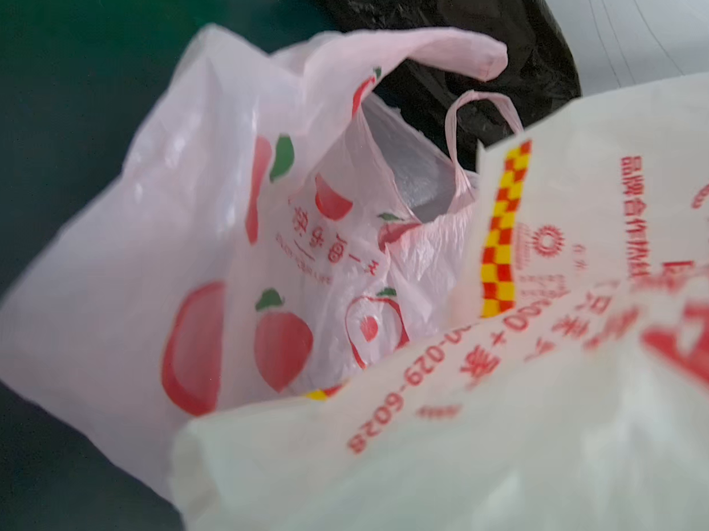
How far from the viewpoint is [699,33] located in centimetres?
42.4

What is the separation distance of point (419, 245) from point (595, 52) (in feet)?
1.482

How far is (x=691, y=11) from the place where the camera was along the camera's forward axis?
0.419 meters

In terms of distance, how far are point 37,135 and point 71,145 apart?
15 mm

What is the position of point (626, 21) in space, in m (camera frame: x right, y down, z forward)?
(0.378, -0.319, 0.467)

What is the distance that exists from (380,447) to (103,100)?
288 millimetres

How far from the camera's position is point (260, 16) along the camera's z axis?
1.217 feet

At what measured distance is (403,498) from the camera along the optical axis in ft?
0.249

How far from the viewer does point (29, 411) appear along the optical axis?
0.211 meters

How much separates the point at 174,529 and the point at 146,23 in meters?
0.319

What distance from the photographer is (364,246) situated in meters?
0.298

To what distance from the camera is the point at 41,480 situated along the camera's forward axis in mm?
206

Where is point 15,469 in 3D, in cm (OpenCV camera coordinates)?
(-15.0, 8.6, 20.3)

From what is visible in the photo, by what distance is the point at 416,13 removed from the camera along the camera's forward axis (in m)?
0.372

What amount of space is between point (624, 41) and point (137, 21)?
58.4cm

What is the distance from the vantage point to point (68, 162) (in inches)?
9.95

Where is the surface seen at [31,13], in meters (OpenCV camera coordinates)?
(-0.202, -0.151, 0.268)
